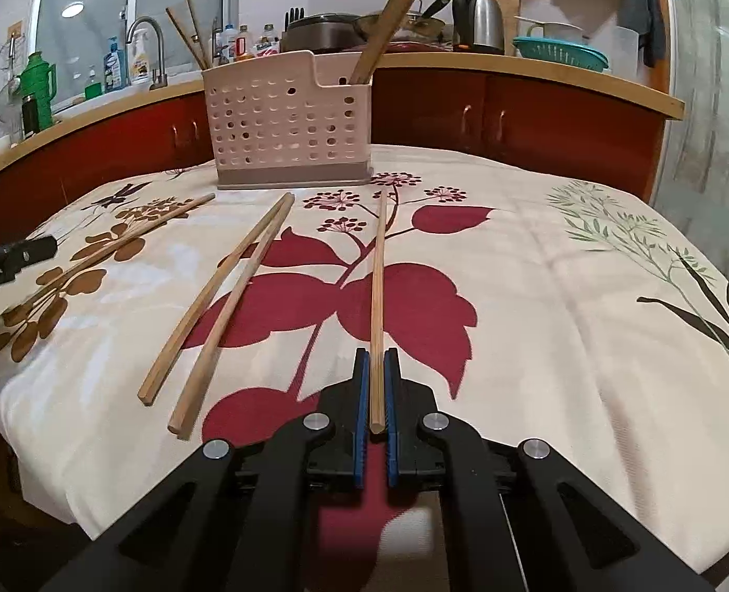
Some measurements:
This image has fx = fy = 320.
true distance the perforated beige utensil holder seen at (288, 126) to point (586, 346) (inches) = 12.4
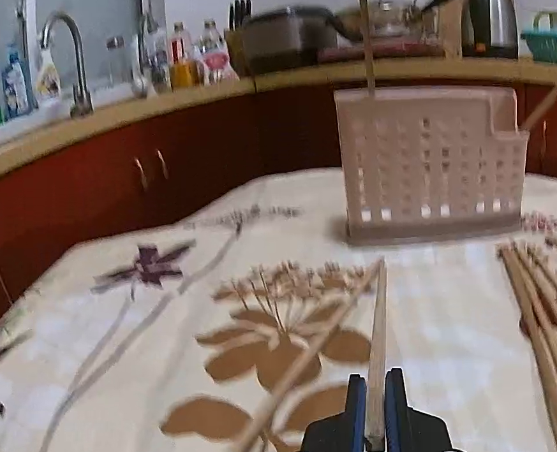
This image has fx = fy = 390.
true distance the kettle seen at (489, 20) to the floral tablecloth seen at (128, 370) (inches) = 38.6
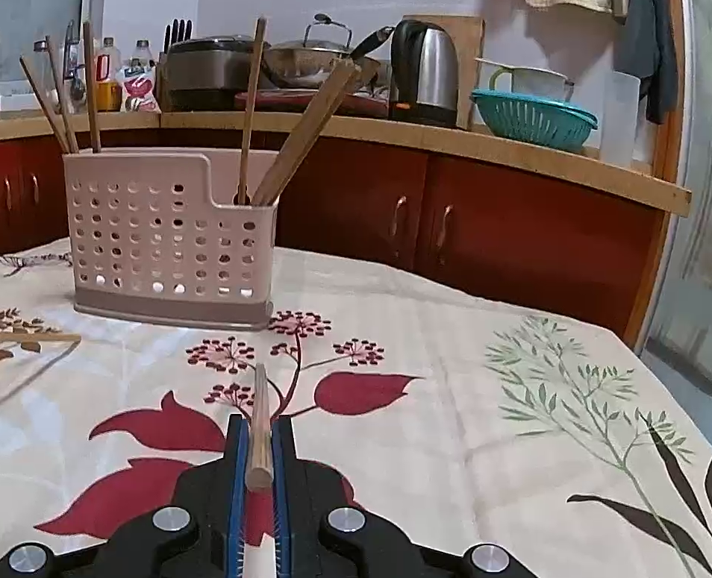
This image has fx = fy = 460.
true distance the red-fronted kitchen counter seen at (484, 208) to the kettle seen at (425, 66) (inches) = 13.7
